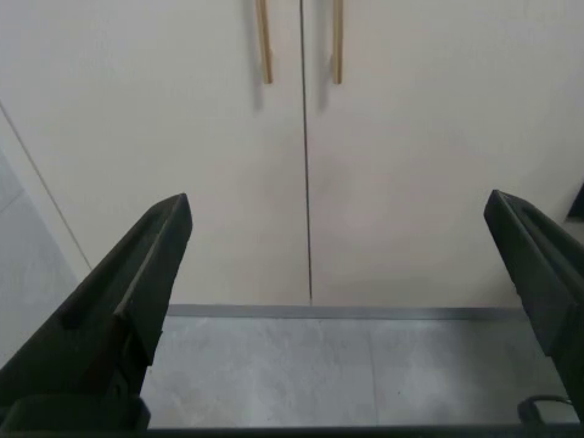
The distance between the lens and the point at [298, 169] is 58.9 centimetres.
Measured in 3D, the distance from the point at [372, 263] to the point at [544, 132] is 33.6 centimetres.
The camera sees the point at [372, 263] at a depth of 71.3 centimetres.
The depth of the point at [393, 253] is 69.3 centimetres.
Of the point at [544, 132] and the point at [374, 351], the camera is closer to the point at [544, 132].
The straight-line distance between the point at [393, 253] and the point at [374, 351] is 27.1 centimetres.
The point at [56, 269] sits 71.1 centimetres from the camera.
